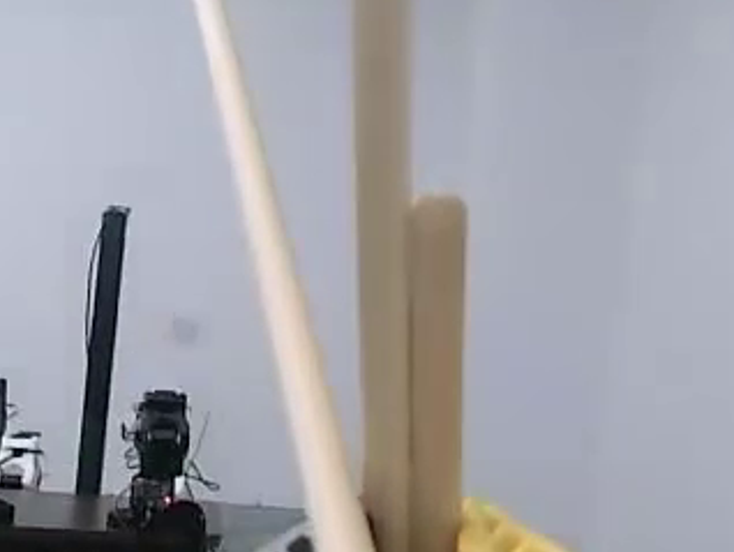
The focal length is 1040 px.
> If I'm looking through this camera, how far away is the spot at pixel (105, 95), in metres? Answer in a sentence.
The spot at pixel (105, 95) sits about 2.52 meters away.
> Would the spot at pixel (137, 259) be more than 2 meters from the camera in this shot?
yes
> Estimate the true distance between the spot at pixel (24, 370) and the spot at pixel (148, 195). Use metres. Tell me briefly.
Somewhere around 0.48 meters.
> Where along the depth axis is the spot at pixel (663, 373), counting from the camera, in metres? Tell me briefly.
About 1.47 meters from the camera.
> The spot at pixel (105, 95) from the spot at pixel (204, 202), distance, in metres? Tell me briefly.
Roughly 0.33 meters.
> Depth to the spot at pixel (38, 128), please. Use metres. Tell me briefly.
2.50 meters.
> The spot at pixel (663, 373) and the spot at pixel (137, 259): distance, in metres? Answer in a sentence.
I get 1.39 meters.
